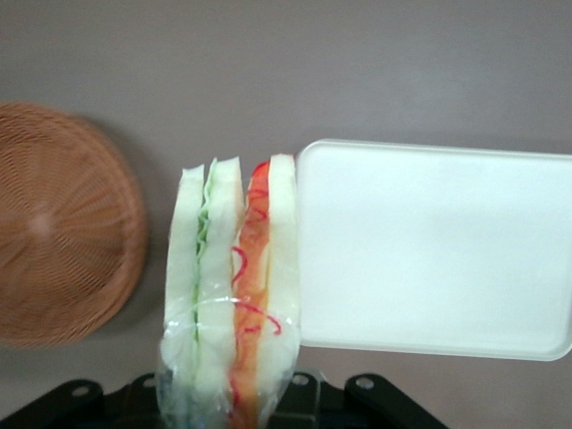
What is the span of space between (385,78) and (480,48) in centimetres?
11.6

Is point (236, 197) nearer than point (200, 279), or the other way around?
point (200, 279)

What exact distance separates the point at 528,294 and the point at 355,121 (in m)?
0.317

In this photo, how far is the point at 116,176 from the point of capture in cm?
44.0

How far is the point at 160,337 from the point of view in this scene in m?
0.519

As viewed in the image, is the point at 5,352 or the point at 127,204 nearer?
the point at 127,204

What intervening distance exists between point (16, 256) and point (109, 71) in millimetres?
270

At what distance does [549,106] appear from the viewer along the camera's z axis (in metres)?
0.473

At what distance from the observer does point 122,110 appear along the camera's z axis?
1.585 ft

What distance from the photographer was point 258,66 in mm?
474

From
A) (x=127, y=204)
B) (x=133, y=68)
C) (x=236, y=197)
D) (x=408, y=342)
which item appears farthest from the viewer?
(x=408, y=342)

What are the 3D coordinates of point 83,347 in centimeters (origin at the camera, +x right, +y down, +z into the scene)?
(-28.0, 18.4, 52.4)

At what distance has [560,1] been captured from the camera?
0.458 m

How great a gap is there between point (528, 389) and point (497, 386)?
4.1cm

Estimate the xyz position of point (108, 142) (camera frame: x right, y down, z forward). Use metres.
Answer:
(-0.226, -0.092, 0.488)

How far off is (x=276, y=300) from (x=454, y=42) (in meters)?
0.455

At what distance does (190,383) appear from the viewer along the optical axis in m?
0.117

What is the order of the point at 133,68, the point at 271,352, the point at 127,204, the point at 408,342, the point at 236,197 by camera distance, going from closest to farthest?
1. the point at 271,352
2. the point at 236,197
3. the point at 127,204
4. the point at 133,68
5. the point at 408,342

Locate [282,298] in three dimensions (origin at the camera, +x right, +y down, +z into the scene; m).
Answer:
(-0.001, 0.030, 0.135)

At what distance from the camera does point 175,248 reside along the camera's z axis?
149mm

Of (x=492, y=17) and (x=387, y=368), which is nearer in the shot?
(x=492, y=17)

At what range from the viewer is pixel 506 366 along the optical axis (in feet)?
1.693

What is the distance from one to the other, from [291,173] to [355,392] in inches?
3.82
